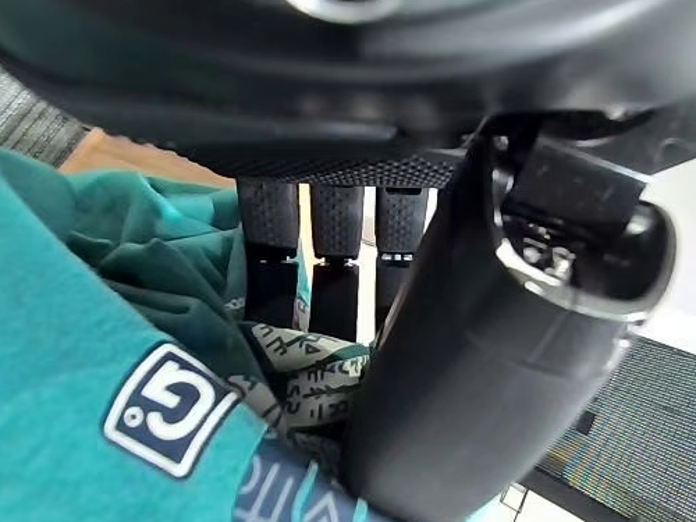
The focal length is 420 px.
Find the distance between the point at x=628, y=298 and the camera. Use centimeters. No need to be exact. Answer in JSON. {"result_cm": 7}
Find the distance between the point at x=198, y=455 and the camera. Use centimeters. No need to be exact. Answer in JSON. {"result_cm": 8}
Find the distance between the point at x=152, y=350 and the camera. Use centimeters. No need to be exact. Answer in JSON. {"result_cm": 9}
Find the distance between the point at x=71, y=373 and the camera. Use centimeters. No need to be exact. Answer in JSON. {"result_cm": 9}
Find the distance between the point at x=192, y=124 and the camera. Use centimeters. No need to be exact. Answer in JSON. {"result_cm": 7}
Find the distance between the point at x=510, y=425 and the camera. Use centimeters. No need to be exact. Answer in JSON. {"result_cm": 8}
